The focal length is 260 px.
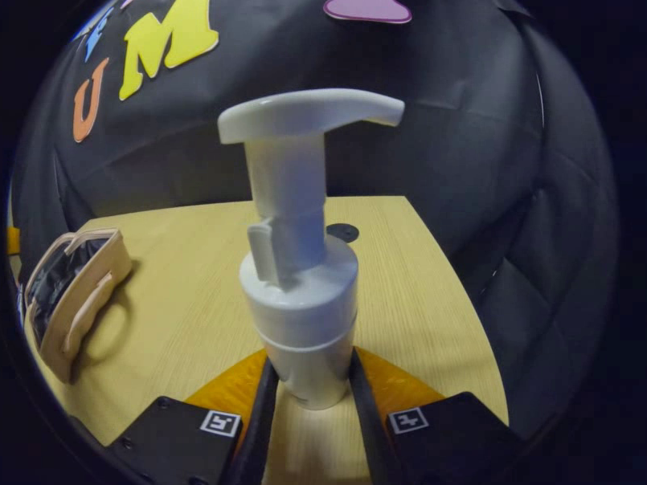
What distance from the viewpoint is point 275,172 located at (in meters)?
0.066

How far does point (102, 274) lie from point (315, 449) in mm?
371

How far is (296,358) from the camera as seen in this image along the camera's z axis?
9.6 cm

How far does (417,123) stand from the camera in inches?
19.15

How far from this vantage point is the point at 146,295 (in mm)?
303

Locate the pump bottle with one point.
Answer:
[299,287]

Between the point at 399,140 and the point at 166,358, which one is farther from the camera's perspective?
the point at 399,140

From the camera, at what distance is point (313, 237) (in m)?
0.080

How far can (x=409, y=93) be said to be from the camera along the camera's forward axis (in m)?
0.447

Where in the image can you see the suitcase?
(74, 299)

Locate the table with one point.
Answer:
[182,287]

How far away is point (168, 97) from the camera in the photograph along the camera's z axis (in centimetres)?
45.2

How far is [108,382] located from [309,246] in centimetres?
29.6

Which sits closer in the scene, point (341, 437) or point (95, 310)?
point (341, 437)

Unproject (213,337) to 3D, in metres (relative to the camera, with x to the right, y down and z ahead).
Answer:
(-0.114, 0.112, 0.242)

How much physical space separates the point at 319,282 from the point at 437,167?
0.569m

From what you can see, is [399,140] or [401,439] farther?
[399,140]

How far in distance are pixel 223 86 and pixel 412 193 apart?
50.4 centimetres

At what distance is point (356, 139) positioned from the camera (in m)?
0.516

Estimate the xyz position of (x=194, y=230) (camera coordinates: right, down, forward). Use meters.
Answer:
(-0.243, -0.030, 0.461)
